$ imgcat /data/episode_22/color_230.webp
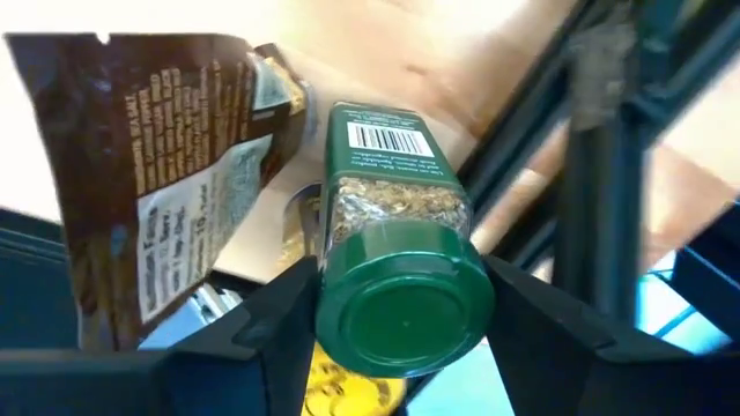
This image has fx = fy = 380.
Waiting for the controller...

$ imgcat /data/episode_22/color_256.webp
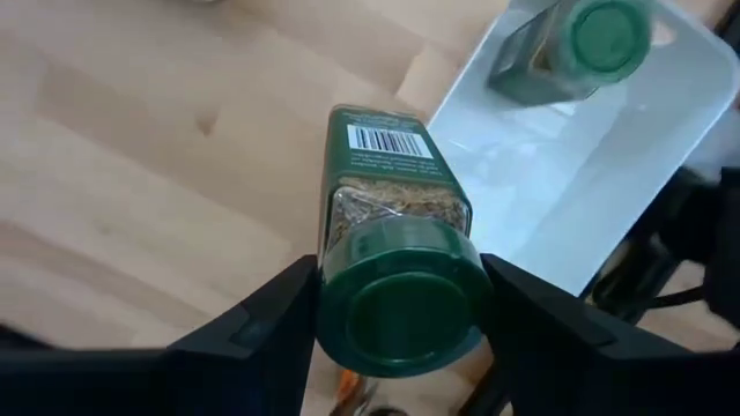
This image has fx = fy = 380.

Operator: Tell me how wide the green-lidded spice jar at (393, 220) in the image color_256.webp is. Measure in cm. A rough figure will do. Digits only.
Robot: 4
